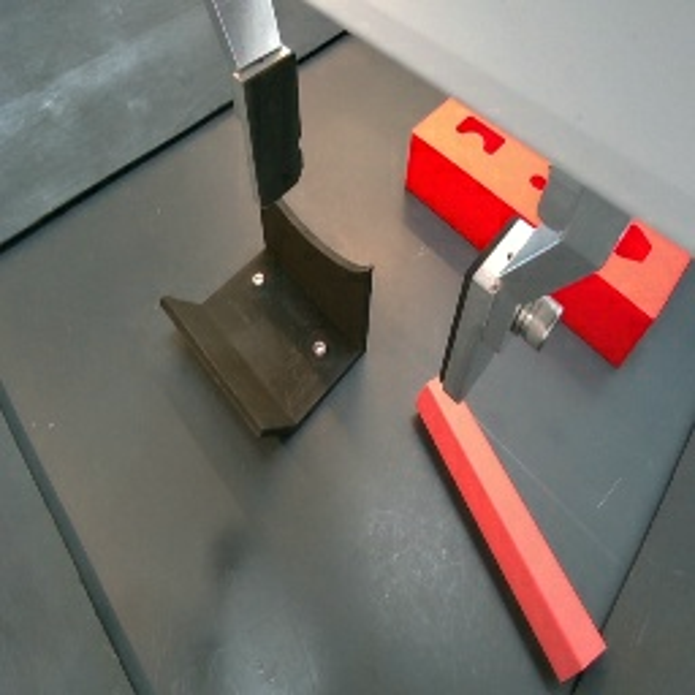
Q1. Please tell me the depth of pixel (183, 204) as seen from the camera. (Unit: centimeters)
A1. 41.7 centimeters

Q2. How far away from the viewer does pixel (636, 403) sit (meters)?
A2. 0.326 meters

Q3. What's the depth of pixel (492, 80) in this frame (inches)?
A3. 2.7 inches

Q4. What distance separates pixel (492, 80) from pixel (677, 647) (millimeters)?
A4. 267 millimeters

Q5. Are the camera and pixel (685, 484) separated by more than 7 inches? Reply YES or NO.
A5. YES

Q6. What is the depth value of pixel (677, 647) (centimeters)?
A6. 22.4 centimeters

